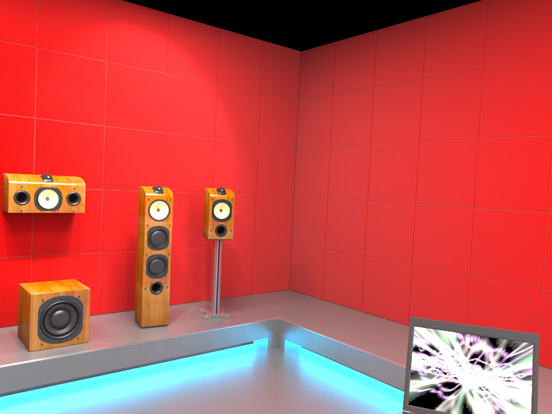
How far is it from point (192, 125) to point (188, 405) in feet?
7.74

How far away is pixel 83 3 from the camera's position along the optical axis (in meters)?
3.59

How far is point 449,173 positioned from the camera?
3637 millimetres

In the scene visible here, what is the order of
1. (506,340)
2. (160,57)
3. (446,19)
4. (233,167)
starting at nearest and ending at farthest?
(506,340)
(446,19)
(160,57)
(233,167)

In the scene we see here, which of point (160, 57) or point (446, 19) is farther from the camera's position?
point (160, 57)

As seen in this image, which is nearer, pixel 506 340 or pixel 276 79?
pixel 506 340

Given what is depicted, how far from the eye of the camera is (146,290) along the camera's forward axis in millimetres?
3507

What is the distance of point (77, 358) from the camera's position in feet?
9.68

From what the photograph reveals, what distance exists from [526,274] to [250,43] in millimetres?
3099

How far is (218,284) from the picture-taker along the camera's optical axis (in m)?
3.90

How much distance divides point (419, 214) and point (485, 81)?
1101mm

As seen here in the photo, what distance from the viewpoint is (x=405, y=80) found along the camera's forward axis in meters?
3.95

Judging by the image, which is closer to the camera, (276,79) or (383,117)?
(383,117)

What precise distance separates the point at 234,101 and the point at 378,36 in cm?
142

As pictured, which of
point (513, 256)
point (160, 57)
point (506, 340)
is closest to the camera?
point (506, 340)

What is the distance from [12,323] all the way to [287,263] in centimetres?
258

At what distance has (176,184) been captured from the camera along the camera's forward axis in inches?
164

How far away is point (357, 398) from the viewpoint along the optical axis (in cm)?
308

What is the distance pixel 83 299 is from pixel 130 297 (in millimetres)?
857

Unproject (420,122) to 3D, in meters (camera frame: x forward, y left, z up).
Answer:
(3.84, -1.16, 0.68)

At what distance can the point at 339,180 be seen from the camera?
4.53m

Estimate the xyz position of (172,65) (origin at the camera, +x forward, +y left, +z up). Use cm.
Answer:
(407, 88, 121)

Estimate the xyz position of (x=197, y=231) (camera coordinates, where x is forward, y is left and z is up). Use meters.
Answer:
(4.33, 0.71, -0.22)
